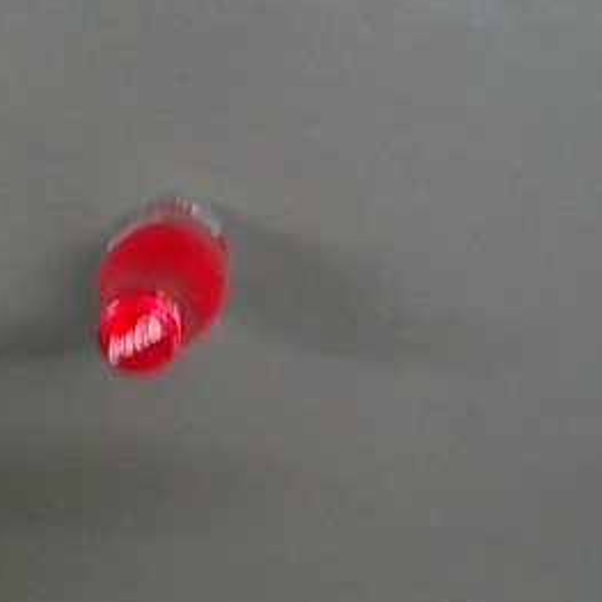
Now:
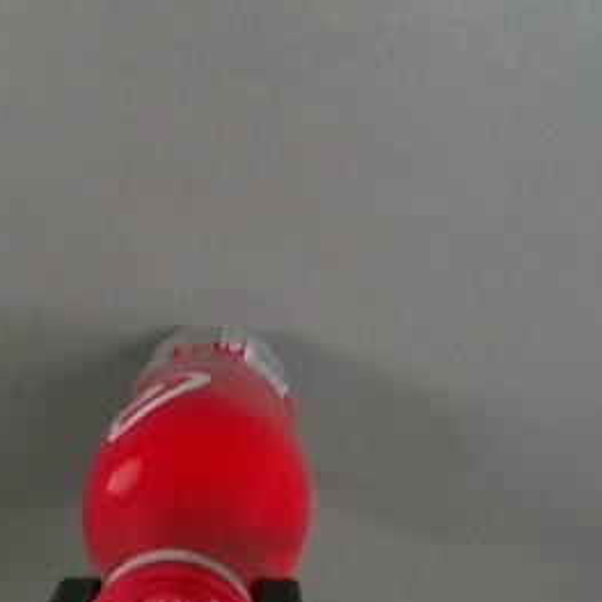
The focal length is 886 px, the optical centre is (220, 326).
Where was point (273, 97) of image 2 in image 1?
[206, 75]
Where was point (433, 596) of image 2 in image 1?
[344, 433]
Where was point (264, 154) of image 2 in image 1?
[201, 116]
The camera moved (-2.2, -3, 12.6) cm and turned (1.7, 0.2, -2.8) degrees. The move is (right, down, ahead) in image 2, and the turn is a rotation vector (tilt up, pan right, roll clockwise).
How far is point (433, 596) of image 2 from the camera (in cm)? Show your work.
Same point in image 1: (344, 433)
Lens distortion: small
Corrected for the turn = (344, 433) rotated by (-1.7, -0.2, 2.8) degrees = (335, 466)
Disparity in y = 466 − 596 = -130 px
Pixels from centre = 466 − 326 = 140 px
Depth = (focal length × move down − pixels from centre × move ahead) / disparity = (886 × (-3) − 140 × 12.6) / (-130) = (-2658 − 1764) / (-130) = -4422 / (-130) = 34.0 cm
